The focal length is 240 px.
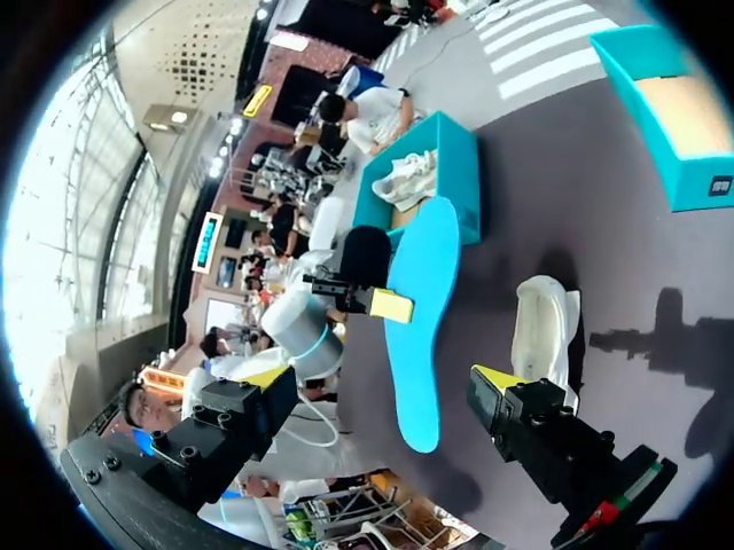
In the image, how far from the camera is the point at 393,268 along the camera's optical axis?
0.825 ft

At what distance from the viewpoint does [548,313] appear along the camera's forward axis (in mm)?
263

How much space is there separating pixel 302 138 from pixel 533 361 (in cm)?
540.7

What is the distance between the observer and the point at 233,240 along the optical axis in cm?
586.5

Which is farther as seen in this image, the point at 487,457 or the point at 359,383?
the point at 359,383

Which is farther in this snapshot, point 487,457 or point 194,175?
point 194,175

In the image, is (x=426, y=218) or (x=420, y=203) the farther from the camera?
(x=420, y=203)

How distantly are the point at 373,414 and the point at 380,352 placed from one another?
208 mm

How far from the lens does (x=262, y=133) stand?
4.992 metres

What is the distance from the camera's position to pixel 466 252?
512 millimetres

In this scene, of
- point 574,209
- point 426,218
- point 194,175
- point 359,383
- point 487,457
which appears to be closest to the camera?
point 426,218

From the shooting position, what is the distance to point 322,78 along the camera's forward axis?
4397mm

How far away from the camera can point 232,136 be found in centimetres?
468.0

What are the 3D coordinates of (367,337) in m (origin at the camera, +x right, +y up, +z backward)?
(-0.053, -0.187, -0.800)

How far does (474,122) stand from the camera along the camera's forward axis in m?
1.532

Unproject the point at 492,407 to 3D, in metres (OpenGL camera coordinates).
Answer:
(0.045, -0.052, -0.083)

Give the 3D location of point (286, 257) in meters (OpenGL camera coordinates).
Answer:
(-1.123, 0.286, -2.627)

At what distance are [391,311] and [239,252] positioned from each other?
23.436 feet

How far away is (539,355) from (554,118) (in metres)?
0.476

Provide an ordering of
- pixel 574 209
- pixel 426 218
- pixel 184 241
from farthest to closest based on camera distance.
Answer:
pixel 184 241
pixel 574 209
pixel 426 218

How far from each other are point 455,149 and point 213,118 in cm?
725.1

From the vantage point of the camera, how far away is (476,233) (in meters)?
0.471

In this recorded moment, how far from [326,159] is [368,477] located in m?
4.220
